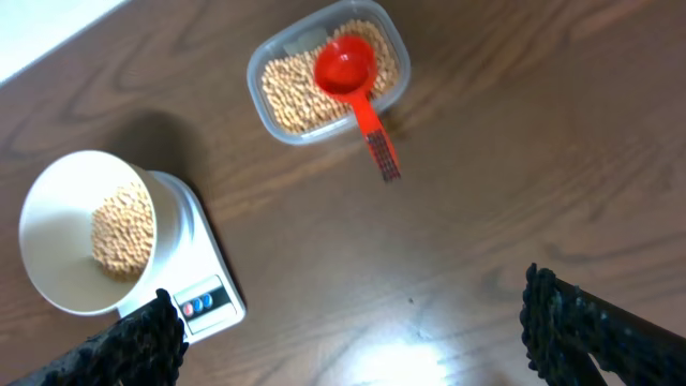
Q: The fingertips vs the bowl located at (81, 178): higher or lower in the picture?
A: The fingertips are lower in the picture.
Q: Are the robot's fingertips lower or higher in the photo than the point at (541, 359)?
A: The robot's fingertips are higher in the photo.
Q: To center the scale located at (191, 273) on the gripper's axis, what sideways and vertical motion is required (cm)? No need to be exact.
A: The sideways and vertical offset from the gripper's axis to the scale located at (191, 273) is 18 centimetres to the left and 19 centimetres down.
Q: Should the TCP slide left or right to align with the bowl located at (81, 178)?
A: Confirmed: left.
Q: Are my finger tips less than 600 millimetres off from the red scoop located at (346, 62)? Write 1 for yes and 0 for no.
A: 1
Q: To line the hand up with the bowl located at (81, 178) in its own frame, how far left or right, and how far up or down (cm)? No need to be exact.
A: The alignment correction needed for the bowl located at (81, 178) in the end effector's frame is 30 centimetres to the left and 8 centimetres down.
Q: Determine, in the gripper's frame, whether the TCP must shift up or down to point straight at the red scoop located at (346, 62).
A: For pointing at the red scoop located at (346, 62), the required vertical shift in the tool frame is up.
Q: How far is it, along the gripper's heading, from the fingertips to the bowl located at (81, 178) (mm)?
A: Approx. 289 millimetres.
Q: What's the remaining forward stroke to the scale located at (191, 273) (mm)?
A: I'd say 263 millimetres.
